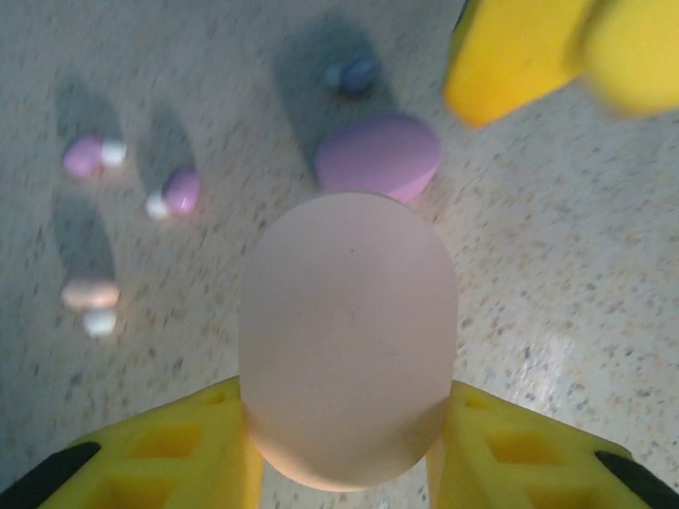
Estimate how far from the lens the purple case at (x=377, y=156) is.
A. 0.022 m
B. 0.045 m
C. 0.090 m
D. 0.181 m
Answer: D.
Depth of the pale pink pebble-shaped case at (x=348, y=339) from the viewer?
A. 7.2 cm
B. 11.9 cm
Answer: A.
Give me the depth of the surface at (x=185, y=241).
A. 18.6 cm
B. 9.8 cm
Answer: A.
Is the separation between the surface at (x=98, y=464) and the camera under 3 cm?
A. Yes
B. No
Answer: B.
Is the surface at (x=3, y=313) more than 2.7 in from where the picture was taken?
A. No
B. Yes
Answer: B.
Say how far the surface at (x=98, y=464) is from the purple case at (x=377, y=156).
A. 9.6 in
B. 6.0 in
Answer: B.
